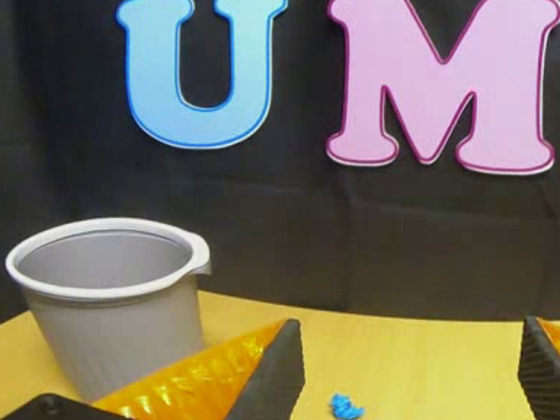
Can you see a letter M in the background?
Yes, a large one.
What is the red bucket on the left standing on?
The bucket is grey, not red; it's on a yellowish wood-look surface.
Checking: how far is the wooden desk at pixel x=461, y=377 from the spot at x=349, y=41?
56.0 cm
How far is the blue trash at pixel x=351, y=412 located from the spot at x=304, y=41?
57.1 cm
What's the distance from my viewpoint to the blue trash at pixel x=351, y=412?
52.2 cm
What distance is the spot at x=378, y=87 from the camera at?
60.7 cm
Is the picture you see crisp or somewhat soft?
Somewhat soft and low-resolution.
